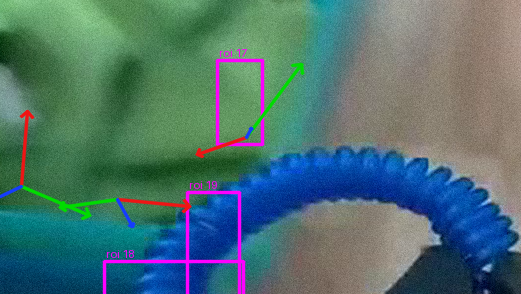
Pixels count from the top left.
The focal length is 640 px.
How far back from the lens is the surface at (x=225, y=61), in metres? 0.262
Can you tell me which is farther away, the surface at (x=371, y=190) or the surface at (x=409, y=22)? surface at (x=409, y=22)
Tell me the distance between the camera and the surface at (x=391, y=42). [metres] 0.325
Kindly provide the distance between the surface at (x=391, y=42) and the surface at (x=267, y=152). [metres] 0.113
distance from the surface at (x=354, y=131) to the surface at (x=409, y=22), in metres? 0.080
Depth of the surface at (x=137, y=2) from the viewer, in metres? 0.264
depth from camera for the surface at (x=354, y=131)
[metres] 0.291
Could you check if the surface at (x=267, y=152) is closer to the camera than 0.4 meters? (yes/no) Yes.
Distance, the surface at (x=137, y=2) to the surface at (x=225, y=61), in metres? 0.039
